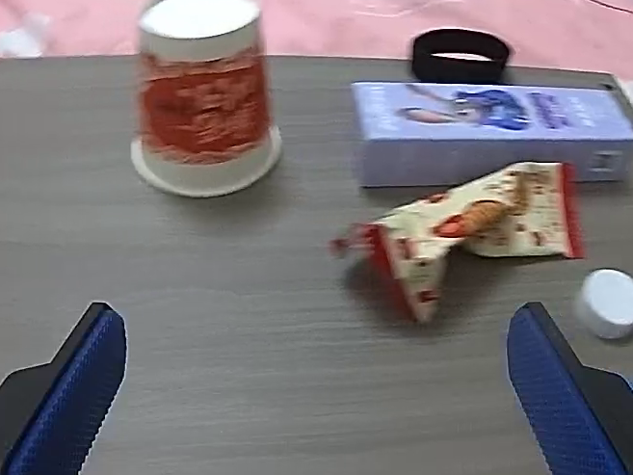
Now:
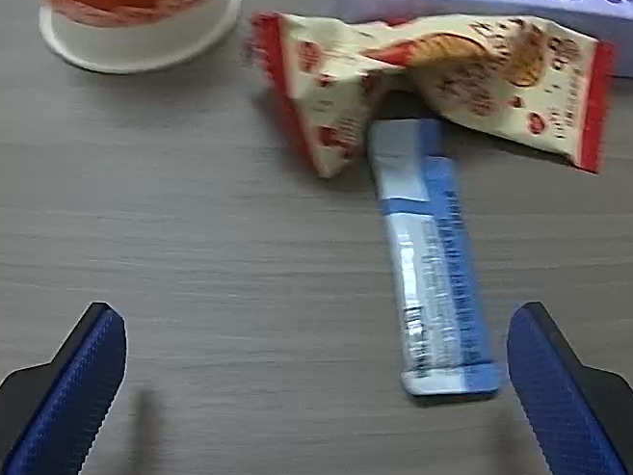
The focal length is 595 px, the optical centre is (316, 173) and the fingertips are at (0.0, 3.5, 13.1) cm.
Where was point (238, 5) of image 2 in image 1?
[279, 147]
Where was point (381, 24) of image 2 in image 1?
[381, 164]
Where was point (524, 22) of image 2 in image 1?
[481, 153]
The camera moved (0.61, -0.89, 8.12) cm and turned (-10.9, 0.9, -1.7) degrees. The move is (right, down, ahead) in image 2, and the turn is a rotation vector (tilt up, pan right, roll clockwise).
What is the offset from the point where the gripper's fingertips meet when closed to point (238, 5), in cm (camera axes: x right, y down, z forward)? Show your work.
Match in image 1: (279, 147)
Lens distortion: too large to triangulate
Estimated depth ≈ 21.1 cm
Right of the camera ≈ -2.8 cm
Down from the camera ≈ -6.2 cm
Offset = (right, down, depth) - fingertips = (-2.8, -6.2, 21.1) - (0.0, 3.5, 13.1) = (-2.8, -9.7, 8.0) cm
Is that point where the fingertips would close? no
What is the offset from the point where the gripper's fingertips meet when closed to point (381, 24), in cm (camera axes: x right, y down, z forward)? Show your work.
Match in image 1: (381, 164)
Lens distortion: too large to triangulate
Estimated depth ≈ 17.7 cm
Right of the camera = (x - centre x) × depth / focal length = (381 - 316) × 17.7 / 595 = 1.9 cm
Down from the camera = (y - centre y) × depth / focal length = (24 - 173) × 17.7 / 595 = -4.4 cm
Offset = (right, down, depth) - fingertips = (1.9, -4.4, 17.7) - (0.0, 3.5, 13.1) = (1.9, -7.9, 4.6) cm
Is that point where the fingertips would close? no
